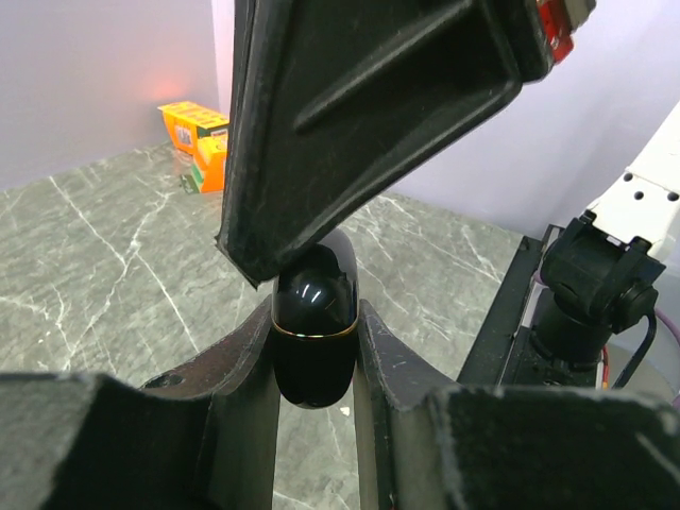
Query: Looking at this photo, what's the depth of the charging case at (313, 319)?
Result: 10.5 cm
Query: What's the range from the camera to the spot at (644, 202)?
Result: 32.8 cm
Query: What's the z-distance of the spot at (350, 479) from the camera?
Result: 31.8 cm
